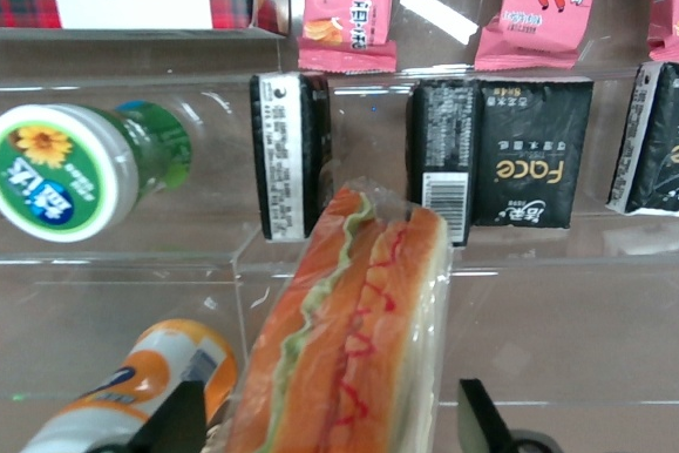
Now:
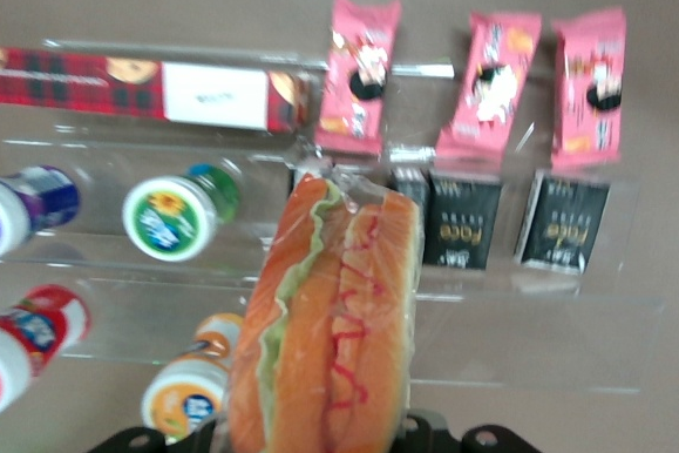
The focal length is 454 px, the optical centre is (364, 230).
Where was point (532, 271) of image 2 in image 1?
[644, 224]
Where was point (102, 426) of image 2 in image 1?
out of view
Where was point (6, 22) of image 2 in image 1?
out of view
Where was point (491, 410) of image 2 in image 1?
[566, 419]
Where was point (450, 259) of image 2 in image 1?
[516, 214]
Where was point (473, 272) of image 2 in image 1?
[550, 232]
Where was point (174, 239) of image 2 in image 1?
[65, 206]
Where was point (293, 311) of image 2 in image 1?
moved
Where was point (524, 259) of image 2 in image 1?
[631, 207]
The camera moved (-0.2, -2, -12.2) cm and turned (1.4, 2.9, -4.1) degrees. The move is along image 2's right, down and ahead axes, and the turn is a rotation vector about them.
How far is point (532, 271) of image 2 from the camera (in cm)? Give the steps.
Match in image 1: (644, 224)
Lens distortion: small
Without the rotation = (644, 224) rotated by (-1.4, -2.9, 4.1) degrees = (613, 254)
Parallax in x = 613 - 532 = 81 px
Pixels from centre = 613 - 364 = 249 px
Depth = (focal length * move right - pixels from centre * move ahead) / parallax = (454 * (-0.2) - 249 * (-12.2)) / 81 = (-90.8 - (-3037.8)) / 81 = 2947 / 81 = 36.4 cm
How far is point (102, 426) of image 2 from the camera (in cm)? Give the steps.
Match in image 1: out of view, so can't triangulate
Estimated depth ≈ 53.7 cm
